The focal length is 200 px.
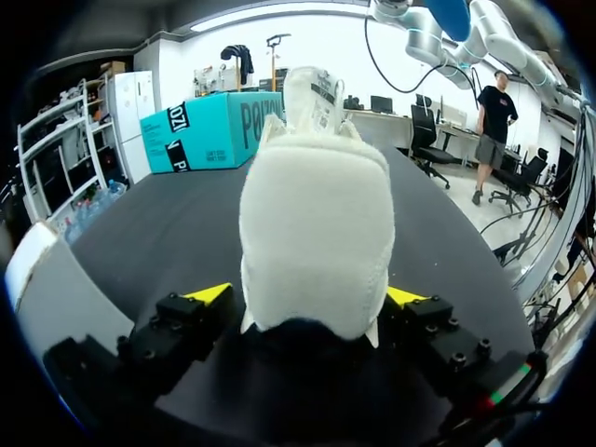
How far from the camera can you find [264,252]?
5.6cm

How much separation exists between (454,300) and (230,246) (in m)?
0.22

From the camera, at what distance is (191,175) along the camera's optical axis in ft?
1.20

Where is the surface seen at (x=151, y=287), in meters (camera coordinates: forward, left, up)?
(0.139, 0.146, -0.066)

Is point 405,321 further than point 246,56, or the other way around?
point 246,56

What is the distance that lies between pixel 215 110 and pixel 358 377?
424mm

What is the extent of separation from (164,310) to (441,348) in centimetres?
10.4

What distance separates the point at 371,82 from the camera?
2.33 meters

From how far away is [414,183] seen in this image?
315mm

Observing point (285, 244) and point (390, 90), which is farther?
point (390, 90)

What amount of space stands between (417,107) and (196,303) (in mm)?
2676

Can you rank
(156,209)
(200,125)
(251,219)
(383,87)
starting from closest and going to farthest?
(251,219), (156,209), (200,125), (383,87)

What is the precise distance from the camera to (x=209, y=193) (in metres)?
0.29

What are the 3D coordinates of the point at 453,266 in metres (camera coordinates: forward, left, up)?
(0.155, -0.157, -0.050)

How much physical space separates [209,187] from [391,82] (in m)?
3.23

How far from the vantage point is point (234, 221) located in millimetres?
227

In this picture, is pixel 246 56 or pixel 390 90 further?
pixel 390 90

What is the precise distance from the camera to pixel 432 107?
2.19 m

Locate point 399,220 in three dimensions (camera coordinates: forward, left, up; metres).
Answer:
(0.223, -0.121, -0.002)

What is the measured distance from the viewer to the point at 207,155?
0.36m

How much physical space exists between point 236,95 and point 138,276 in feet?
1.16

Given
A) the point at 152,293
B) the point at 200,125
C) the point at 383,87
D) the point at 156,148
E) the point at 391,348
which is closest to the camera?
the point at 391,348

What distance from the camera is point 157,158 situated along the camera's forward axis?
1.244ft
